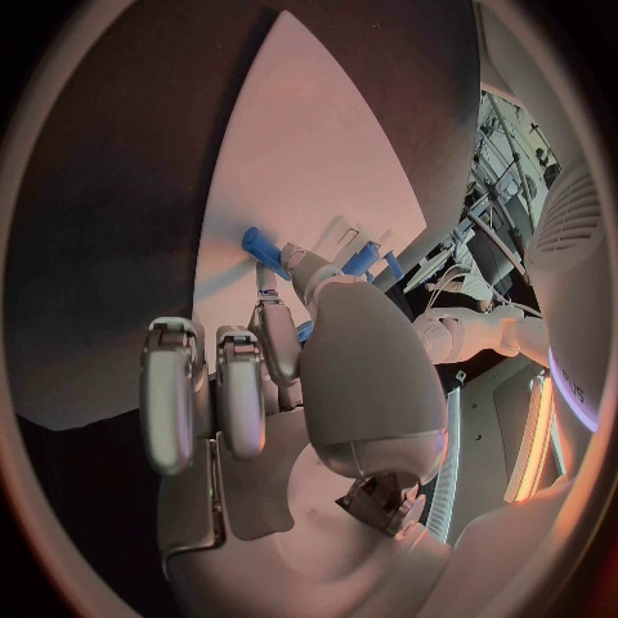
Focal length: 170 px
Prompt: depth from camera for the peg near [262, 243]
[inches] Answer in a sentence.
Response: Looking through the camera, the peg near [262, 243] is about 4.5 inches away.

Prompt: depth from camera for pixel [233, 140]
[inches] Answer in a sentence.
Response: Looking through the camera, pixel [233, 140] is about 2.4 inches away.

Prompt: depth from camera for pixel [415, 256]
[inches] Answer in a sentence.
Response: Looking through the camera, pixel [415, 256] is about 19.6 inches away.

Prompt: depth from camera for pixel [370, 148]
[inches] Answer in a sentence.
Response: Looking through the camera, pixel [370, 148] is about 4.0 inches away.

Prompt: depth from camera for pixel [327, 179]
[inches] Answer in a sentence.
Response: Looking through the camera, pixel [327, 179] is about 4.3 inches away.

Prompt: depth from camera for pixel [174, 227]
[inches] Answer in a sentence.
Response: Looking through the camera, pixel [174, 227] is about 3.0 inches away.

Prompt: Give the depth of pixel [286, 215] relative to the camera. [inches] Answer in a sentence.
Response: The camera sees pixel [286, 215] at a depth of 4.6 inches.

Prompt: Tell me the distance between the camera and pixel [451, 220]. [inches] Answer in a sentence.
Response: Pixel [451, 220] lies at roughly 15.8 inches from the camera.

